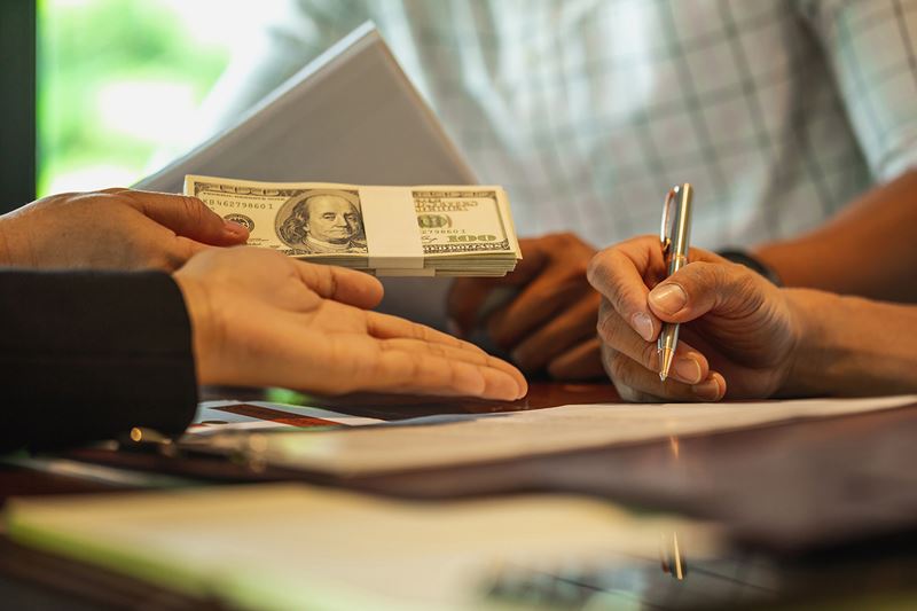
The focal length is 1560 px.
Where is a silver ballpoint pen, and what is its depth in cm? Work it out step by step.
Pixel: (674, 260)
Edges: (663, 380), (681, 185)
Size in the image = √((681 - 663)² + (380 - 185)²) = 196 px
Actual size ≈ 9.0 cm
Distance = focal length · actual size / size in the image = 1560 · 9.0 / 196 = 71.6 cm
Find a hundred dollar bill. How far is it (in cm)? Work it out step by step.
Pixel: (373, 224)
Edges: (185, 192), (517, 242)
Size in the image = √((517 - 185)² + (242 - 192)²) = 336 px
Actual size ≈ 16.4 cm
Distance = focal length · actual size / size in the image = 1560 · 16.4 / 336 = 76.1 cm
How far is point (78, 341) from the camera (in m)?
0.523
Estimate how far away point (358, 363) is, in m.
0.572
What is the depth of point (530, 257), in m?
0.850
